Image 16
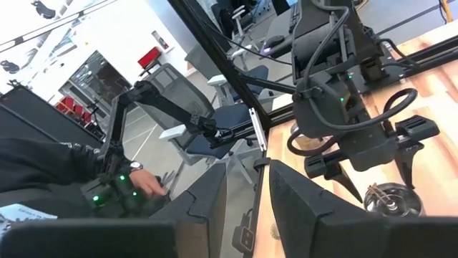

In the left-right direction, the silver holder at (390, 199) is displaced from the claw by 243 mm right.
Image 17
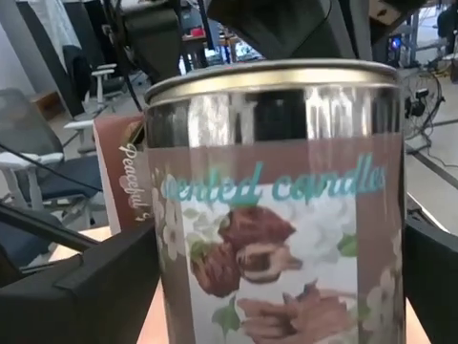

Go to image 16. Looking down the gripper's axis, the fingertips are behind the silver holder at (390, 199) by 203 mm.
